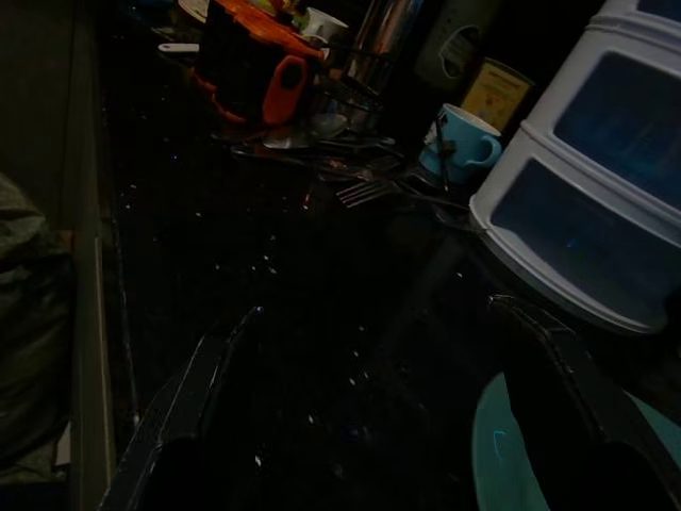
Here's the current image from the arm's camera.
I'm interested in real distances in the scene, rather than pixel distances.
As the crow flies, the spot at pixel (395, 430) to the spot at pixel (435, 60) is 57.7 cm.
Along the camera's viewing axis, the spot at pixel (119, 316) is 20.8 cm out.
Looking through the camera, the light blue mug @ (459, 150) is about 59.9 cm away.
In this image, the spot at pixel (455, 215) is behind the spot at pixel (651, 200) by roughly 13.4 cm.
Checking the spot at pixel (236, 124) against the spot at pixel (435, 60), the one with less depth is the spot at pixel (236, 124).
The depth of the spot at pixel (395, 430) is 22.2 cm.
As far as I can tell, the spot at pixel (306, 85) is 48.0 cm from the camera.
